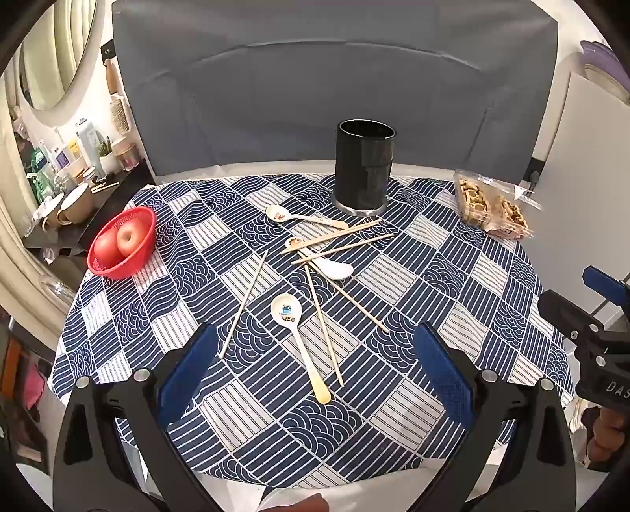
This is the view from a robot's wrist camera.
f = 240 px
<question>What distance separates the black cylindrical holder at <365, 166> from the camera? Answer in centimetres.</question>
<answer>Approximately 37.6cm</answer>
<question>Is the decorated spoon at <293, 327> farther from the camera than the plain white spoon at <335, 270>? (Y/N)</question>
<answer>N</answer>
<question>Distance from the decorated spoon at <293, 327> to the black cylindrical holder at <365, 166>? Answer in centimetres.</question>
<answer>Approximately 27.6cm</answer>
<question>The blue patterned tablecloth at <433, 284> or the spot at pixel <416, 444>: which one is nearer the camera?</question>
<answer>The spot at pixel <416, 444></answer>
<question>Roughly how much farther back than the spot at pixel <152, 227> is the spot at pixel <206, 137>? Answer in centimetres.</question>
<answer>Approximately 16.3cm</answer>
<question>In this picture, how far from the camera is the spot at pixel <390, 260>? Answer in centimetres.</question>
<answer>Approximately 38.5cm</answer>
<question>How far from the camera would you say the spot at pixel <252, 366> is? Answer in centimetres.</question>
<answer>Approximately 27.7cm</answer>
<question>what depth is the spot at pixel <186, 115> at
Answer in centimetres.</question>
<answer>Approximately 47.5cm</answer>
